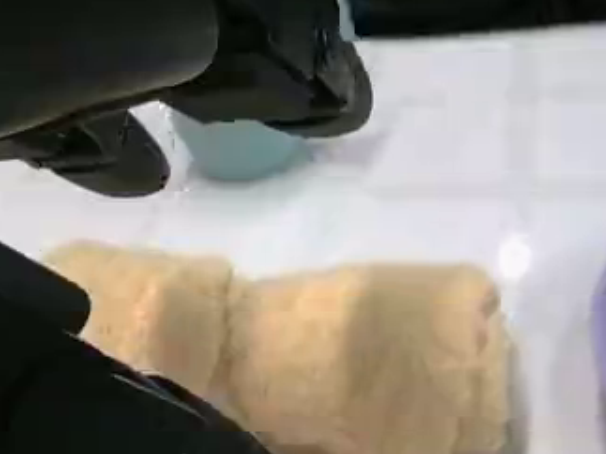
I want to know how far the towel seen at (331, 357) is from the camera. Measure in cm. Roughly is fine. Approximately 21 cm.
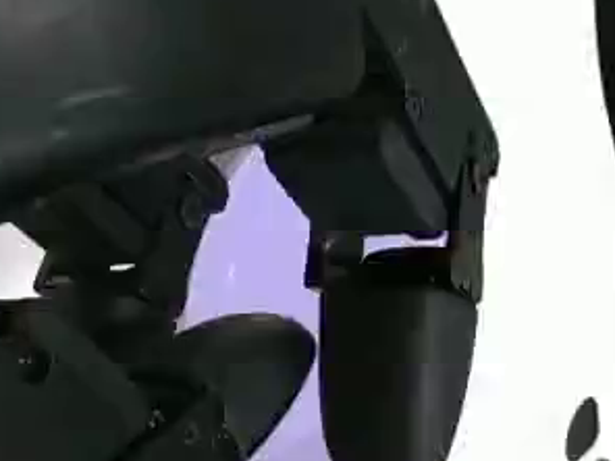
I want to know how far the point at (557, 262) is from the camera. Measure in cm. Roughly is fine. Approximately 57 cm.
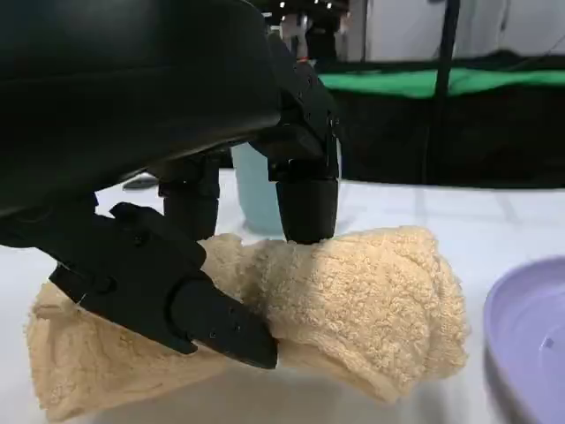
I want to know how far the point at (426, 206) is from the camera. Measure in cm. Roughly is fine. Approximately 39 cm.
